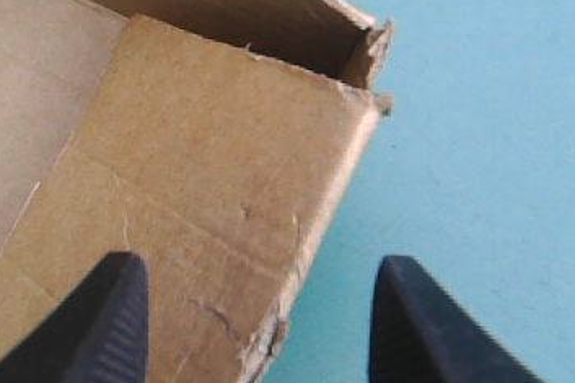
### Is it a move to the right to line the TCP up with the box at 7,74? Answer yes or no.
No

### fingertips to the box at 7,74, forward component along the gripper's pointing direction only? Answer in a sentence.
Depth-wise, along the approach, the box at 7,74 lies in front of the fingers by 16.5 cm.

